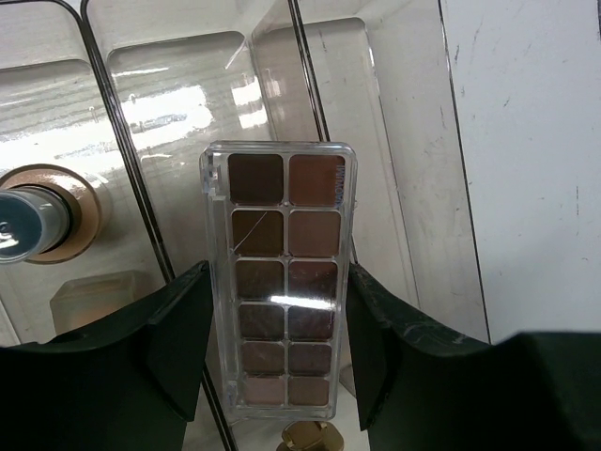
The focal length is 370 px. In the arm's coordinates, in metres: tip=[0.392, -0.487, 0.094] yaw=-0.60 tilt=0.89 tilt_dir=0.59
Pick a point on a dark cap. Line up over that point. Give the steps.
Dark cap: at (37, 221)
Going straight down, the gripper lands at: (280, 270)
Gap right in the image ≈ -0.078 m
Gap up in the image ≈ 0.022 m
Image right, in the arm's axes = (cos(yaw), sin(yaw)) = (cos(-0.60), sin(-0.60)) = (0.825, -0.565)
Image up, in the arm's axes = (-sin(yaw), cos(yaw)) = (0.565, 0.825)
Move = gap right × image right + gap up × image up = -0.078 × (0.825, -0.565) + 0.022 × (0.565, 0.825) = (-0.052, 0.062) m
Goal = tip + move = (0.392, -0.487) + (-0.052, 0.062) = (0.340, -0.425) m
Distance to move = √((-0.052)² + 0.062²) = 0.081 m
Already lined up (within 0.02 m)? 0.081 ≥ 0.02, so no
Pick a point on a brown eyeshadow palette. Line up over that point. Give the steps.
Brown eyeshadow palette: at (282, 243)
Going straight down, the gripper lands at: (280, 270)
Gap right in the image ≈ -0.003 m
Gap up in the image ≈ 0.012 m
Image right, in the arm's axes = (cos(yaw), sin(yaw)) = (cos(-0.60), sin(-0.60)) = (0.825, -0.565)
Image up, in the arm's axes = (-sin(yaw), cos(yaw)) = (0.565, 0.825)
Move = gap right × image right + gap up × image up = -0.003 × (0.825, -0.565) + 0.012 × (0.565, 0.825) = (0.004, 0.012) m
Goal = tip + move = (0.392, -0.487) + (0.004, 0.012) = (0.396, -0.475) m
Distance to move = √(0.004² + 0.012²) = 0.013 m
Already lined up (within 0.02 m)? 0.013 < 0.02, so yes
